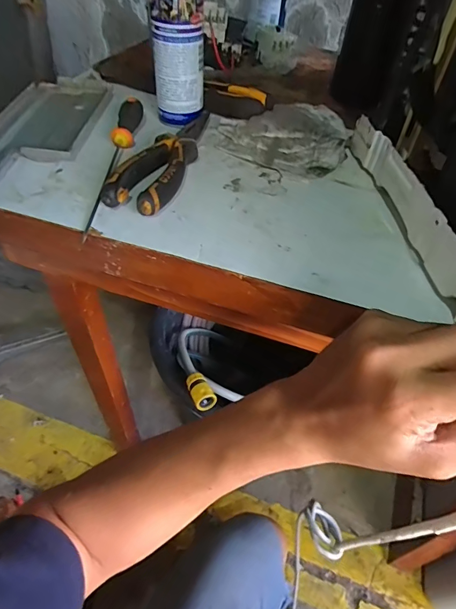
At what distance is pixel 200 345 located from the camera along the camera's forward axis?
37.58 inches

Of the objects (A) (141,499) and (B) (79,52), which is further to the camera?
(B) (79,52)

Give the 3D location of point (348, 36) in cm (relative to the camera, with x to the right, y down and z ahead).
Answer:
(14.9, -33.1, 48.6)

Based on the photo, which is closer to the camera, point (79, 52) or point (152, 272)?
point (152, 272)

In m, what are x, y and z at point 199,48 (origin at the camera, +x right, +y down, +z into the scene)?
(-0.029, -0.260, 0.400)

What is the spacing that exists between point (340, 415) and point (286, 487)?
76.0cm

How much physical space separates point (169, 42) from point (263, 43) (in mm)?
243

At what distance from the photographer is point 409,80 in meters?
0.36

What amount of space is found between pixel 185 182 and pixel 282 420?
0.23 metres

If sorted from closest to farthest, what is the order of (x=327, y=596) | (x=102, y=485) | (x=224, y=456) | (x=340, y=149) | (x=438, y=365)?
(x=438, y=365) < (x=224, y=456) < (x=102, y=485) < (x=340, y=149) < (x=327, y=596)

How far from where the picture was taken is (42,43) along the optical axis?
0.84 m

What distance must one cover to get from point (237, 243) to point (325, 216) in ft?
0.29

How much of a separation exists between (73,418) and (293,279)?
90.4 cm

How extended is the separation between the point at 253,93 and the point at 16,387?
0.99 m

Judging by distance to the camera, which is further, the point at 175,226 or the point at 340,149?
the point at 340,149

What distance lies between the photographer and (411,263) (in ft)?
1.02

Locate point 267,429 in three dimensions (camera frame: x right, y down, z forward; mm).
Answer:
(27, 84, 266)

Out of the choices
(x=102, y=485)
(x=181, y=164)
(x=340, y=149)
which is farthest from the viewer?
(x=340, y=149)

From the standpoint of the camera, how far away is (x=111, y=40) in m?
1.11

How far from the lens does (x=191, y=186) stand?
36.9cm

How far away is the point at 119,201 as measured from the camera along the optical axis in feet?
1.07

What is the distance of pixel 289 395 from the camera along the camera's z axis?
10.35 inches

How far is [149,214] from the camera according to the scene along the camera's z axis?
1.057 ft
